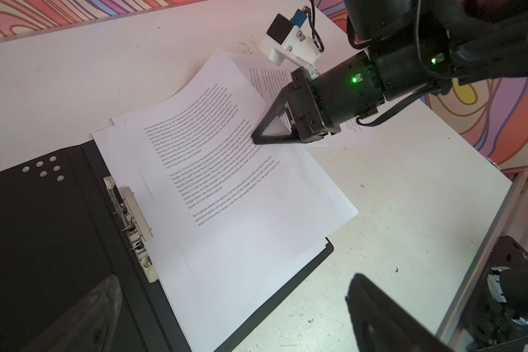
Query: Reading the photo row by row from the top, which of the page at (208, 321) or the silver metal clip would you reach first?
A. the silver metal clip
B. the page
Result: A
Query: If this photo were cropped to just its right half, would most of the silver metal clip survive the crop?
A. yes
B. no
Result: B
Query: If air were blown at the silver metal clip from the photo's middle outward, which way would the silver metal clip be pushed, right or left?
A. right
B. left
Result: B
Query: If y counts upward from the bottom of the image, does min(y of the silver metal clip, y of the page) equal the y of the silver metal clip?
A. yes
B. no
Result: B
